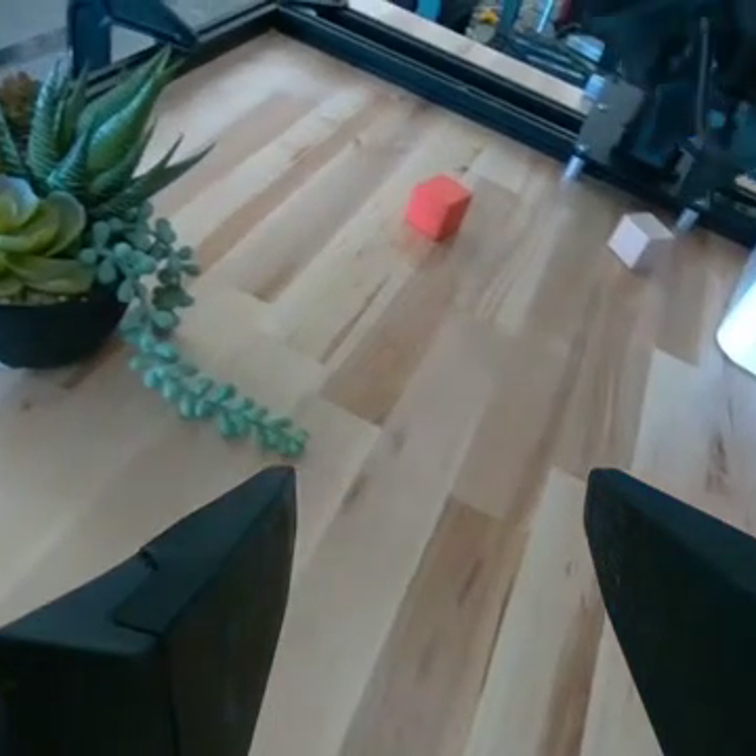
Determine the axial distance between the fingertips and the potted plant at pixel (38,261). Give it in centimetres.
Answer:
17.6
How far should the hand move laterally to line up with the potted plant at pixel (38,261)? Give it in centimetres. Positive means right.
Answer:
-15.2
